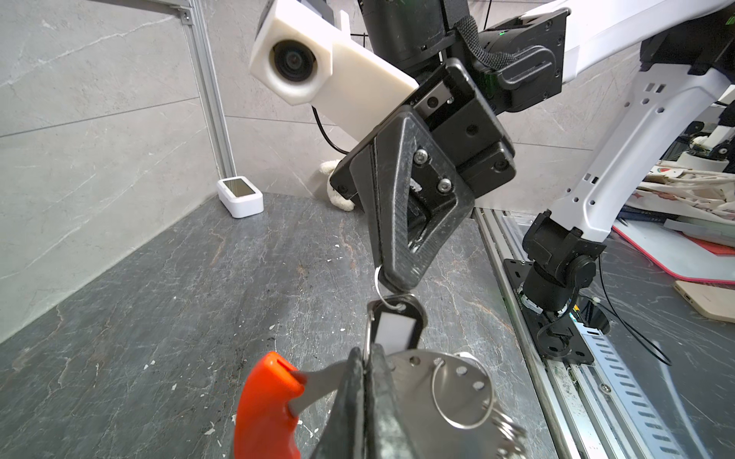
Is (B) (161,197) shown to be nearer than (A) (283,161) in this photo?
Yes

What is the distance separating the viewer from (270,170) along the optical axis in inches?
30.40

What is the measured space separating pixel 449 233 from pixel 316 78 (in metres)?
0.097

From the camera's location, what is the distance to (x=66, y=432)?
27.0cm

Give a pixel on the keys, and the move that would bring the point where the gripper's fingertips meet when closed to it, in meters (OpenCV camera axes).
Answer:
(393, 325), offset (0.012, -0.008, 0.014)

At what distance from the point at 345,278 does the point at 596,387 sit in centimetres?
37.7

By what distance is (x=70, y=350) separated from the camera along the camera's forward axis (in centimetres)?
34.1

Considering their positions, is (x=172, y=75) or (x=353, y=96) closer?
(x=353, y=96)

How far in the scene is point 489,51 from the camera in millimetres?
202

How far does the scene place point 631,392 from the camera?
32.9 centimetres

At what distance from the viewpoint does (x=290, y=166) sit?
29.79 inches

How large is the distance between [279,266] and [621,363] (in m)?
0.548

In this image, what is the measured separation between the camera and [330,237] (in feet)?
1.896

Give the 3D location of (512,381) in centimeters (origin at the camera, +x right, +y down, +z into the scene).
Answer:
(18.9, 20.0, 33.4)

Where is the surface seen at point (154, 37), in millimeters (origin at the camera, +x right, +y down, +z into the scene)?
(-438, -345, 527)

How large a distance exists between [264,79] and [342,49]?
40 millimetres

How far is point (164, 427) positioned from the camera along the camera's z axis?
0.910 feet

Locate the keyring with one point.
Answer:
[435,399]

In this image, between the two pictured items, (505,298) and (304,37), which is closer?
(304,37)
